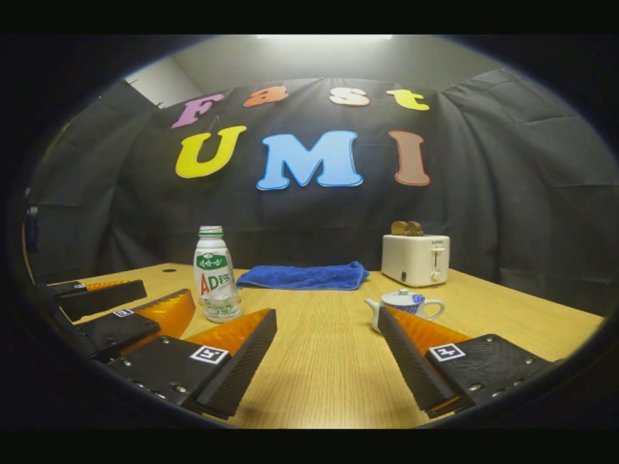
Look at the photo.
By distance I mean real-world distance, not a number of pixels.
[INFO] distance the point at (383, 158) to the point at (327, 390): 0.731 m.
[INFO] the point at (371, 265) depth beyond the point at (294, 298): 0.239 m.
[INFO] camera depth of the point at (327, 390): 0.115 m.
